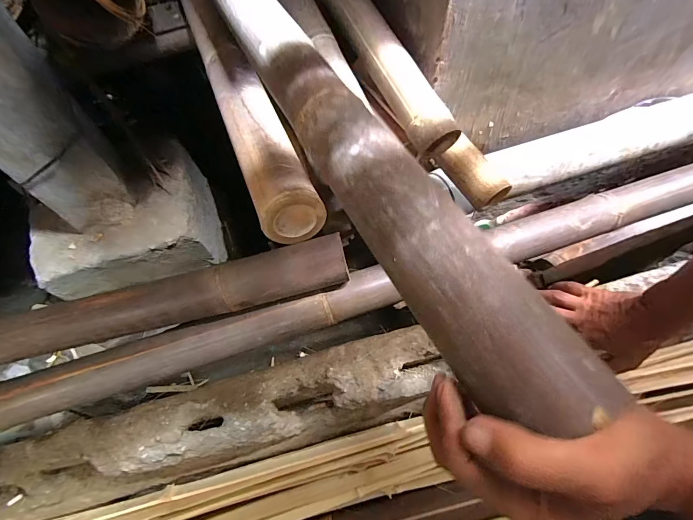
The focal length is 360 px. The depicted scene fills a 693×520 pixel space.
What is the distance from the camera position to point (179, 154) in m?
1.24

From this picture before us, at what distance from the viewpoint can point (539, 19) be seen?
634mm

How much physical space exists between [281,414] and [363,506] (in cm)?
23.7

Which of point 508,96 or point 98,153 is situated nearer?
point 508,96

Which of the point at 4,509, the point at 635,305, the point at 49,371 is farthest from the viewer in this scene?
the point at 4,509

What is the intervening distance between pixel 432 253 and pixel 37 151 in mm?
999

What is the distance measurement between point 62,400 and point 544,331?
2.071 feet

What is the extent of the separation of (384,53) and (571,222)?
0.42 meters

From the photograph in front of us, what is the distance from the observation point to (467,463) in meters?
0.20

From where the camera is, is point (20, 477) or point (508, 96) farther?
point (508, 96)

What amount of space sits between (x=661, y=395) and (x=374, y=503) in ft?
1.87

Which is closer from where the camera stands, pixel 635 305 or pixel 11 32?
pixel 635 305

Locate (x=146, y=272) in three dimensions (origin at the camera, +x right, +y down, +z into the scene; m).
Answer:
(-0.628, 0.041, 1.138)

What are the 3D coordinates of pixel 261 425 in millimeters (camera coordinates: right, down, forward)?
(-129, 249, 549)

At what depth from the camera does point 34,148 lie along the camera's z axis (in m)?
0.82

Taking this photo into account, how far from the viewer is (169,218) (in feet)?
3.56

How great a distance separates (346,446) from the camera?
2.120ft

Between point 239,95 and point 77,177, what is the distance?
600mm

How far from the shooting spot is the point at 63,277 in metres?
1.02

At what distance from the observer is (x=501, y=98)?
30.39 inches

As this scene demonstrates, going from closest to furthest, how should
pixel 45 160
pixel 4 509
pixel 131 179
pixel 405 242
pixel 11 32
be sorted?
pixel 405 242
pixel 4 509
pixel 11 32
pixel 45 160
pixel 131 179

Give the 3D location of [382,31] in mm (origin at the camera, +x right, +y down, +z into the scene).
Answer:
(62, -397, 634)

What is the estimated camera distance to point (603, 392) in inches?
7.42
